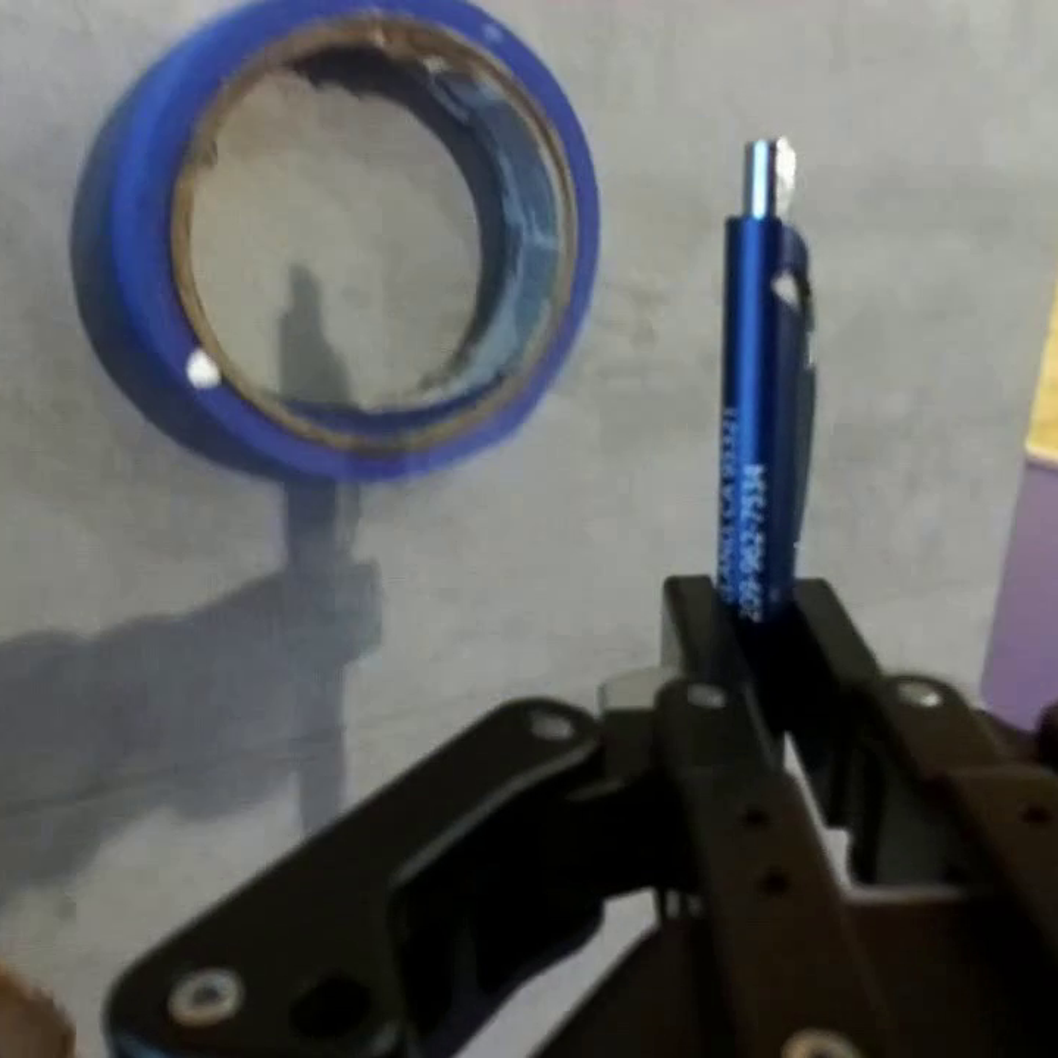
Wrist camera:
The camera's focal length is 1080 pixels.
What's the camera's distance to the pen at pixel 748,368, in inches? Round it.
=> 6
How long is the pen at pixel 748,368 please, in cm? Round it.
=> 7
